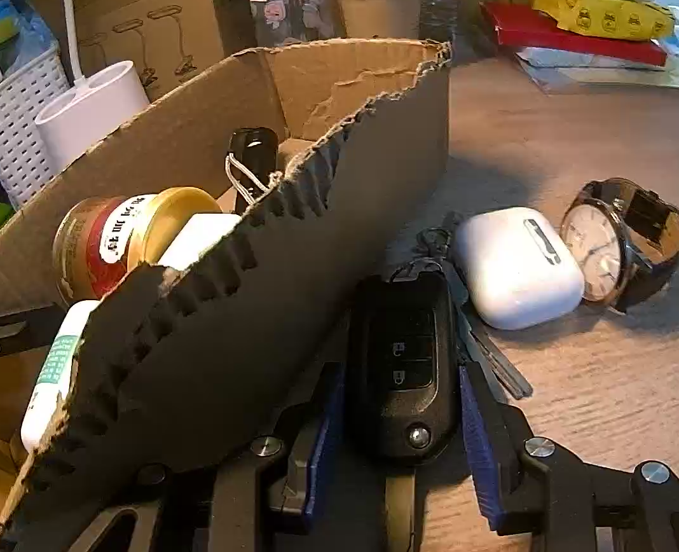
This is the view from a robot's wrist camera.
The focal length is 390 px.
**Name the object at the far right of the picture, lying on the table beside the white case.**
A wristwatch

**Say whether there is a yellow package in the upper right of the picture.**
Yes, there is a yellow package in the upper right.

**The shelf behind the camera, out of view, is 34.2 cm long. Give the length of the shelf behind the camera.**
34.2 cm

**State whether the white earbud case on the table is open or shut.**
The white earbud case is shut.

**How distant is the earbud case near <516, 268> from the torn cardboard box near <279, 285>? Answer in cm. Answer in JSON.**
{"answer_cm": 8.2}

